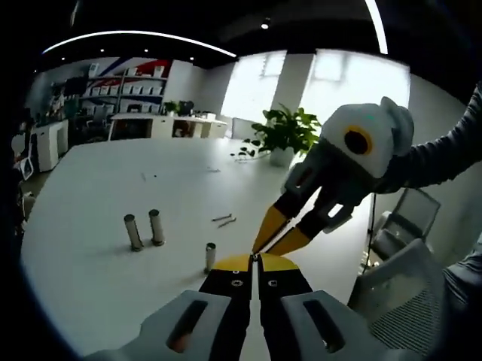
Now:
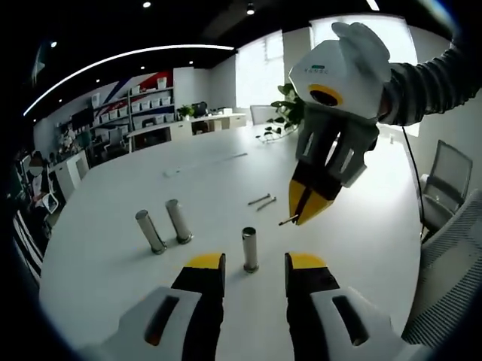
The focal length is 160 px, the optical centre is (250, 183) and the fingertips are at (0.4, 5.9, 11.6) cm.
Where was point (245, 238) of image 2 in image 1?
[208, 250]
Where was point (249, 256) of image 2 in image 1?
[208, 265]
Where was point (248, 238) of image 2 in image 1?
[210, 251]
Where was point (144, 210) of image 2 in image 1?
[131, 215]
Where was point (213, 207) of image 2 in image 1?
[184, 218]
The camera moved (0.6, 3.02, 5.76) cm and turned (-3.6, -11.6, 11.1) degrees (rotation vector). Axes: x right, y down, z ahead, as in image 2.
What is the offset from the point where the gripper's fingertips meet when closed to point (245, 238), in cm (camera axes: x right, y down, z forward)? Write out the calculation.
Same point in image 1: (208, 250)
Lens distortion: small
Without the rotation = (208, 250) rotated by (3.6, 11.6, -11.1) degrees = (254, 241)
Disparity in x = 254 - 245 = 9 px, too small to triangulate
Estimated depth ~ 14.4 cm
Right of the camera ~ -0.5 cm
Down from the camera ~ 5.1 cm
From the fingertips = (right, down, depth) - fingertips = (-0.5, 5.1, 14.4) - (0.4, 5.9, 11.6) = (-0.9, -0.8, 2.8) cm
Would the fingertips close on that exact spot? no
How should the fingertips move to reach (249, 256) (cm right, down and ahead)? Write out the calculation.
Same point in image 1: (208, 265)
Lens distortion: too large to triangulate
Estimated depth ~ 15.7 cm
Right of the camera ~ -0.2 cm
Down from the camera ~ 7.8 cm
From the fingertips = (right, down, depth) - fingertips = (-0.2, 7.8, 15.7) - (0.4, 5.9, 11.6) = (-0.6, 1.9, 4.1) cm
Would the fingertips close on that exact spot? no
